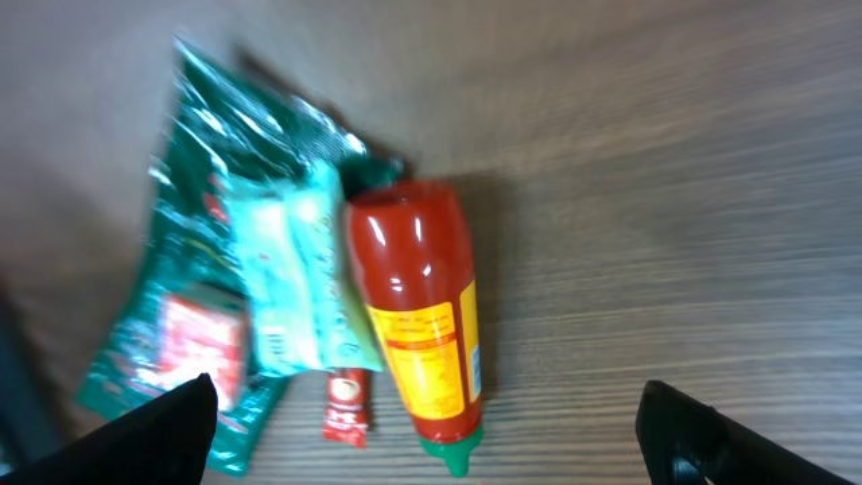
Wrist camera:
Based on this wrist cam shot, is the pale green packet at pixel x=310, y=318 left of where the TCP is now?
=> Yes.
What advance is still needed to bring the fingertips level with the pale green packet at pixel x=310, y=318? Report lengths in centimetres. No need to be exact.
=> The fingertips would draw even with the pale green packet at pixel x=310, y=318 after a forward move of 13 centimetres.
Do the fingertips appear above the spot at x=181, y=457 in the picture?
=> Yes.
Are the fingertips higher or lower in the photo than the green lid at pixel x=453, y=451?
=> The fingertips are higher in the photo.
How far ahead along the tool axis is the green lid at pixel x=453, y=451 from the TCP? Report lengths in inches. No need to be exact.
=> Projected onto the approach axis, the distance from the fingertips to the green lid at pixel x=453, y=451 comes to 4 inches.
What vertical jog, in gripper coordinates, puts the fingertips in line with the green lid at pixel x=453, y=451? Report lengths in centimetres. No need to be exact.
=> For the arm to point straight at the green lid at pixel x=453, y=451, its up/down shift in the gripper frame is 14 centimetres down.
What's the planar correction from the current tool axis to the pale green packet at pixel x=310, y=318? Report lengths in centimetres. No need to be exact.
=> The alignment correction needed for the pale green packet at pixel x=310, y=318 in the gripper frame is 7 centimetres left and 7 centimetres down.
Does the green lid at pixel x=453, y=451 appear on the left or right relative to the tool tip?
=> Relative to the gripper, the green lid at pixel x=453, y=451 is on the right.
